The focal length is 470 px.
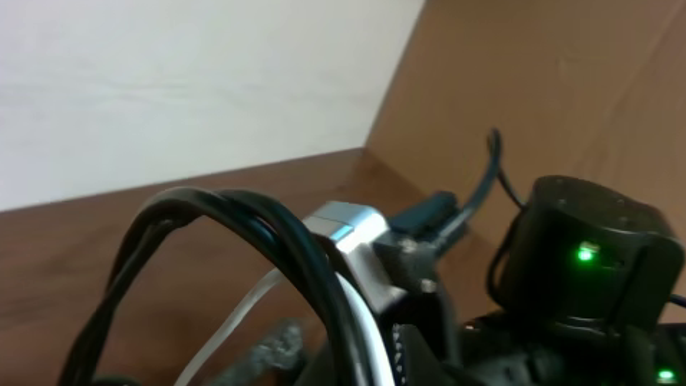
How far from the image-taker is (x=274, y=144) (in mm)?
842

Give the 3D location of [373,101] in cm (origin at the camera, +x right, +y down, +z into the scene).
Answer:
(6.8, -19.8, 100.2)

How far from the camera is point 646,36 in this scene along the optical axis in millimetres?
693

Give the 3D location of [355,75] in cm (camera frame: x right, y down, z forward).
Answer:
(2.5, -22.6, 89.1)

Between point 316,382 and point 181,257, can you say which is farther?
point 181,257

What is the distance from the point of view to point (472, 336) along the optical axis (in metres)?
0.22

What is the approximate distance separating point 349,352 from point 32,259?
54.8 centimetres

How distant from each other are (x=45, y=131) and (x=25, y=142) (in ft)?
0.07

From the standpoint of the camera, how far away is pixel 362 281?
0.17 meters

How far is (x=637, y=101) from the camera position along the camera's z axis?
719 millimetres

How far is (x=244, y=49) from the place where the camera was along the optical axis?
66.3 cm

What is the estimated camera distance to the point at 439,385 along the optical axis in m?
0.07

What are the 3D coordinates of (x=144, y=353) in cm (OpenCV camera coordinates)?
(-19.3, 15.7, 46.9)

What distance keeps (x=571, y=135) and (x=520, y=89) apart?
0.12 metres

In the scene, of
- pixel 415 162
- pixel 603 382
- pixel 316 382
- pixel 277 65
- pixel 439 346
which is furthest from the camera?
pixel 415 162

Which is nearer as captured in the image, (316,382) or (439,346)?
(316,382)

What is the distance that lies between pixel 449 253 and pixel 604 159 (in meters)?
0.31

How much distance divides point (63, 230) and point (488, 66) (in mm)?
726

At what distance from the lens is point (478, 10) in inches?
33.46

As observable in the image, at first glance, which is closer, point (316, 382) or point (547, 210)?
point (316, 382)

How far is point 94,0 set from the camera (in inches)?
19.10

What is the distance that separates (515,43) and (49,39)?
705mm

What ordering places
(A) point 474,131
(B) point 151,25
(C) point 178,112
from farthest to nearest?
(A) point 474,131 → (C) point 178,112 → (B) point 151,25
